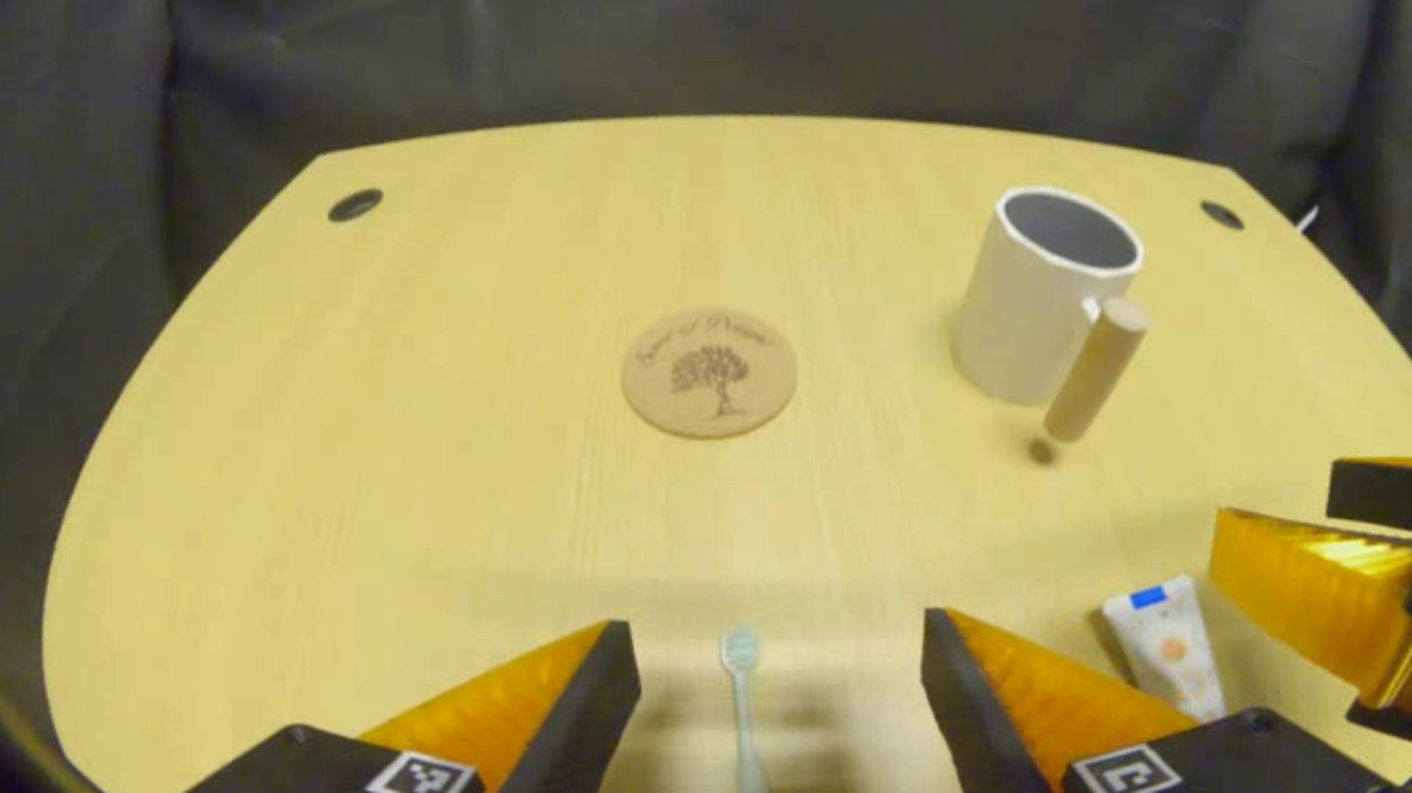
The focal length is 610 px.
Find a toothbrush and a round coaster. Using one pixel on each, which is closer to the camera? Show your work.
Toothbrush: at (733, 657), depth ≈ 22.2 cm
Round coaster: at (708, 366), depth ≈ 33.5 cm
Depths: 22.2 < 33.5
Answer: toothbrush
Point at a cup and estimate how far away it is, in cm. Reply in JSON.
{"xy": [1013, 324], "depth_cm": 29.9}
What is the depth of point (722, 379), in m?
0.328
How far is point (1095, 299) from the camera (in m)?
0.272
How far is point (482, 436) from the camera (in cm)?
29.5
